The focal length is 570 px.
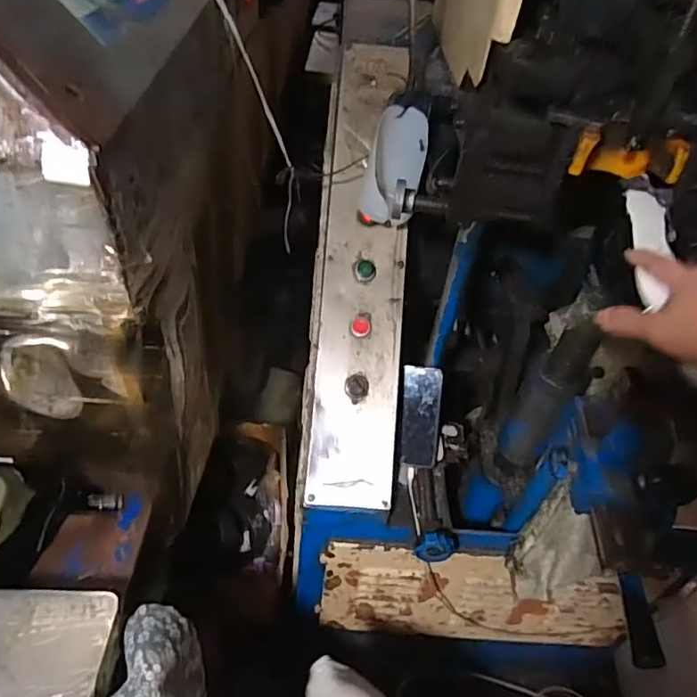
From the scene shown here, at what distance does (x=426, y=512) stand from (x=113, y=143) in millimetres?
669

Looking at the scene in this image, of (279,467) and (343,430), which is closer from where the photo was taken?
(343,430)

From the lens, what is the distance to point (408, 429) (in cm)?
91.3

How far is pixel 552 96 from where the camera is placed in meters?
0.597

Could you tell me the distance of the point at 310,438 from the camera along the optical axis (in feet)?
2.781

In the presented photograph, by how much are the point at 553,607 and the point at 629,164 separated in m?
0.749

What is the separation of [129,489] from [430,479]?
0.446m

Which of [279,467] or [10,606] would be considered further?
[279,467]

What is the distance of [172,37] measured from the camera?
1.904 ft

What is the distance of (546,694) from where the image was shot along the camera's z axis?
1.192 metres

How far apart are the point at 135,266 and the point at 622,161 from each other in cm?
57.6

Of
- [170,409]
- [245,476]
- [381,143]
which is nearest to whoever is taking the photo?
[170,409]

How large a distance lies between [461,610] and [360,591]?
0.185m

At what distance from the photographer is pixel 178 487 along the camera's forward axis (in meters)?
0.717

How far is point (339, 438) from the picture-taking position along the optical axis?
0.844 meters

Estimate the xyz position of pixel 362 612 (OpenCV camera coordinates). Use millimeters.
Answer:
(24, 471, 1017)

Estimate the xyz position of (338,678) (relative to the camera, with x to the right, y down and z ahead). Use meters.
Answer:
(-0.012, 0.369, 0.638)

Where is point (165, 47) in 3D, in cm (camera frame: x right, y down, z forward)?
(-17.9, -29.3, 55.6)

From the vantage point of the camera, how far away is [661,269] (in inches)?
19.58

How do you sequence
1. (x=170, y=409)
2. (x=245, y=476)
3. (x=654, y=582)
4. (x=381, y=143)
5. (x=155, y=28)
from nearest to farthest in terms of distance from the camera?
(x=155, y=28) → (x=170, y=409) → (x=381, y=143) → (x=654, y=582) → (x=245, y=476)

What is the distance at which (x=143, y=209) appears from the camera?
502 mm

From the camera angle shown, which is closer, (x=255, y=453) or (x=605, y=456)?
(x=605, y=456)

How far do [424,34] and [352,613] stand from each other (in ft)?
3.415
